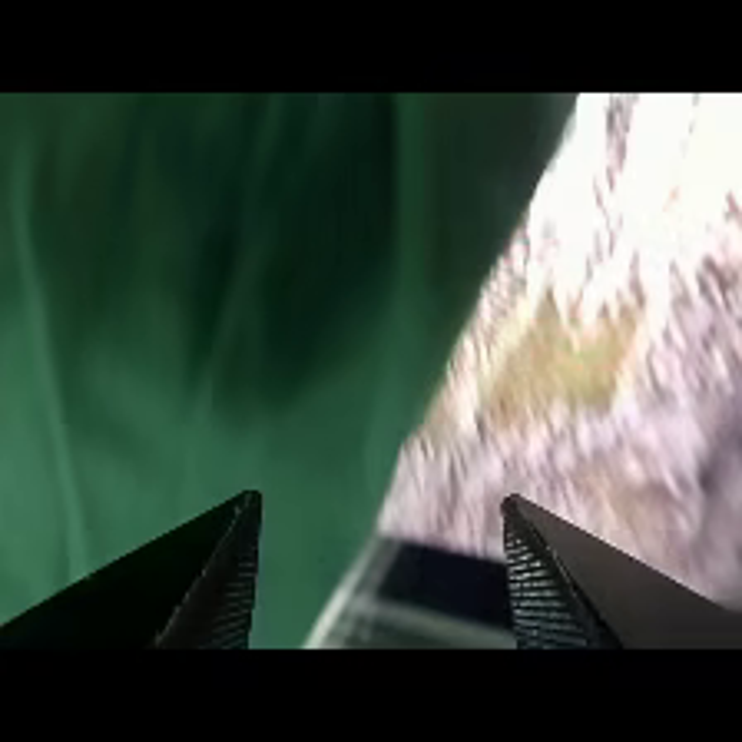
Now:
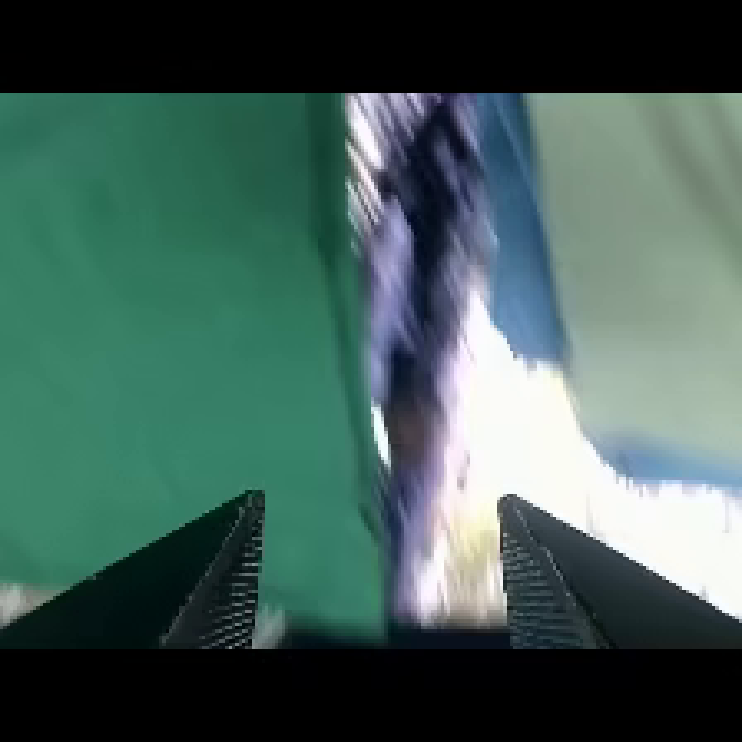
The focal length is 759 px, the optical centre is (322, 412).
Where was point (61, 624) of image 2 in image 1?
on the gripper
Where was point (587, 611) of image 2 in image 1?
on the gripper
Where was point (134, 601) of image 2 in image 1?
on the gripper
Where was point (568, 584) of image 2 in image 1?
on the gripper
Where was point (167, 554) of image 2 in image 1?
on the gripper
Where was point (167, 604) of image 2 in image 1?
on the gripper
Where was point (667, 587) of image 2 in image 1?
on the gripper
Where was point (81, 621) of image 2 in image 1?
on the gripper
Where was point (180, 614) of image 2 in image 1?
on the gripper
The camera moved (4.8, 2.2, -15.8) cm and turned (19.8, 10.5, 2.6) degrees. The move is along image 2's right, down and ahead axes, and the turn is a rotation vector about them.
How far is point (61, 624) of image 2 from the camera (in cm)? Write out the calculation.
Same point in image 1: it moves with the camera, so can't triangulate
Estimated depth ≈ 10.9 cm
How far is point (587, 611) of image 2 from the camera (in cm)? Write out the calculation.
Same point in image 1: it moves with the camera, so can't triangulate
Estimated depth ≈ 11.9 cm
